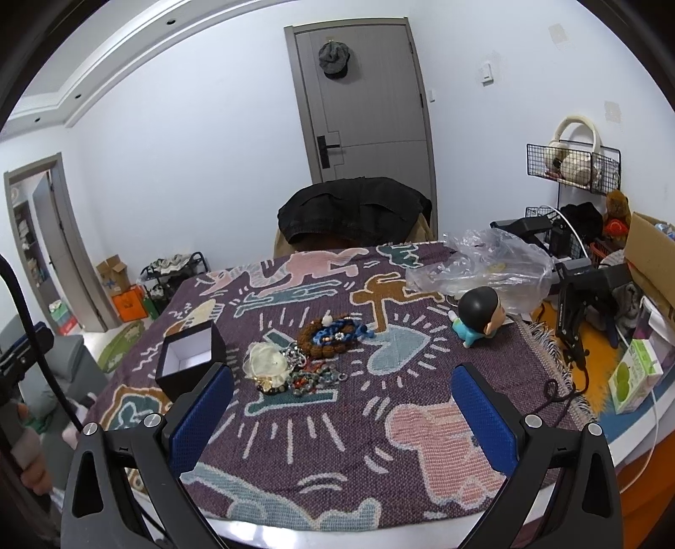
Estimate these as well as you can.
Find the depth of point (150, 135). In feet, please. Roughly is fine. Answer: Approx. 5 feet
